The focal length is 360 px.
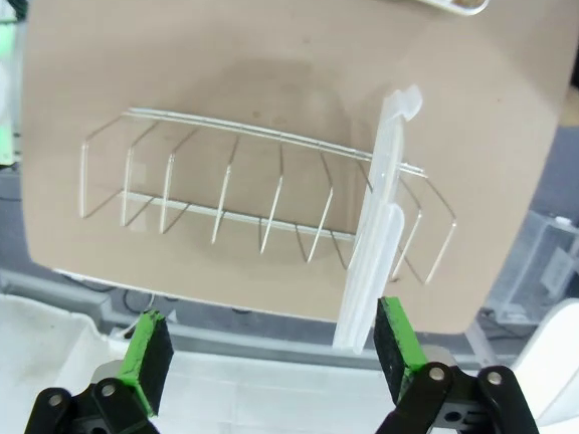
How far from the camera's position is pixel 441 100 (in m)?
0.331

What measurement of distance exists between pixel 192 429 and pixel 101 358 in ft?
1.823

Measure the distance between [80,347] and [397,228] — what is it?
60.77 inches

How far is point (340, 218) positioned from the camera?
0.379 meters

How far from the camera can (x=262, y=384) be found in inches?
57.30

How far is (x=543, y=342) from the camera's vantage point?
1.640ft

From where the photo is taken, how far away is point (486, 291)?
1.416ft

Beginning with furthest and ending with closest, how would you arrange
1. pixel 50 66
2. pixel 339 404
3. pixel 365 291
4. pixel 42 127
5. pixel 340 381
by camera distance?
pixel 340 381 > pixel 339 404 > pixel 42 127 > pixel 50 66 > pixel 365 291

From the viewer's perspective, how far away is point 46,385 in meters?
1.064

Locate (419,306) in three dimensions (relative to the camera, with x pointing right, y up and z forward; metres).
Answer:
(0.165, -0.112, 0.434)

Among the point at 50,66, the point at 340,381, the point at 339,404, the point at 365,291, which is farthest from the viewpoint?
the point at 340,381

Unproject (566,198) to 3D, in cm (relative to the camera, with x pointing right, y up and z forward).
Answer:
(129.8, 10.3, 136.9)

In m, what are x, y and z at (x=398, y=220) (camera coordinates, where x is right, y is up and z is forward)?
(0.060, -0.002, 0.197)

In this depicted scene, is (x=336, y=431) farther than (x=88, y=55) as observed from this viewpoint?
Yes

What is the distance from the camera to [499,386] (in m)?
0.083

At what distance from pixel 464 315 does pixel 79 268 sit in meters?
0.501

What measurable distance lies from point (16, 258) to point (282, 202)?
1.613 m

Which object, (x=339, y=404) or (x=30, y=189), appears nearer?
(x=30, y=189)

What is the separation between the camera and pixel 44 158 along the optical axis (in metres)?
0.334

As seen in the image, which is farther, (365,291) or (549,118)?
(549,118)

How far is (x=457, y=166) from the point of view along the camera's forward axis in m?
0.360

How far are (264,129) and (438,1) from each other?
200 millimetres

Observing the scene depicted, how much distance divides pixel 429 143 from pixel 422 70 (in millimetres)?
74
